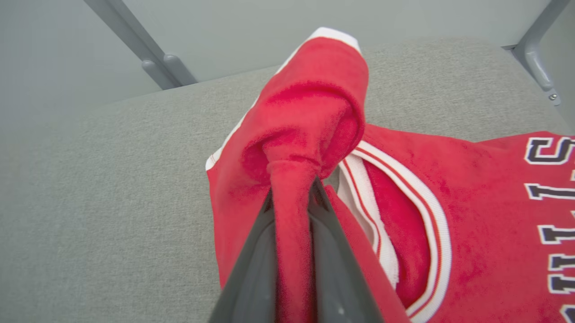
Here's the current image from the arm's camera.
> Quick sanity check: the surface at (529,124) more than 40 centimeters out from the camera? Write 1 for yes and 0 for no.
0
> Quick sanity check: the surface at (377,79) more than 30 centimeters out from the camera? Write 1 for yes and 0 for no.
0
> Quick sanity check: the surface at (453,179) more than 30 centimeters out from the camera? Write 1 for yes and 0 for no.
0
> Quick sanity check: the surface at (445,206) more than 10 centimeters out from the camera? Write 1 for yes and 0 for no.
1
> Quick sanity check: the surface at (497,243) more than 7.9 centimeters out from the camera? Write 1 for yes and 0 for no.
1
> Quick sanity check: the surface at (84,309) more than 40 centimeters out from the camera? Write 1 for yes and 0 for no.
0
